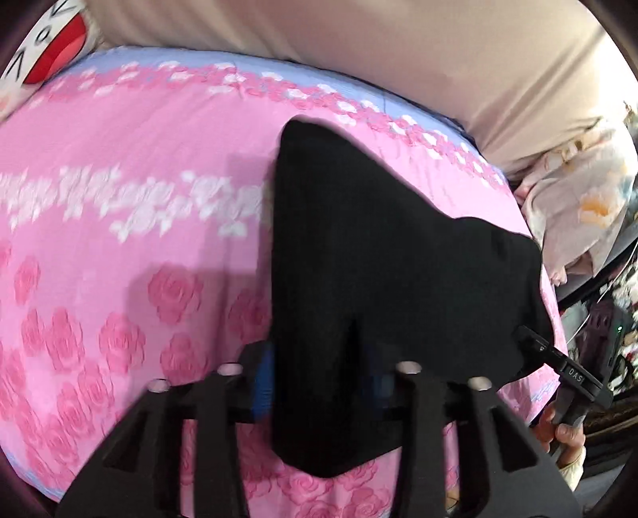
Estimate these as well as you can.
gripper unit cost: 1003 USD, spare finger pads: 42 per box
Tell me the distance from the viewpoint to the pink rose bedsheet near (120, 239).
around 129 mm

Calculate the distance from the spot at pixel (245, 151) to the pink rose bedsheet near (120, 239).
around 140 mm

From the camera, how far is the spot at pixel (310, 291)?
around 127 mm

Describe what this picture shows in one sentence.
A gripper is over a black piece of cloth lying on a pink floral sheet, with a second gripper and part of a hand at the right edge.

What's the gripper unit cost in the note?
The gripper unit cost is 1003 USD.

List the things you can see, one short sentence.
I can see a black cloth, a pink rose-print sheet, a beige cushion-like surface, a bunched floral fabric, a red and white patterned item, black grippers and part of a hand.

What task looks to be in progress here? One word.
Folding

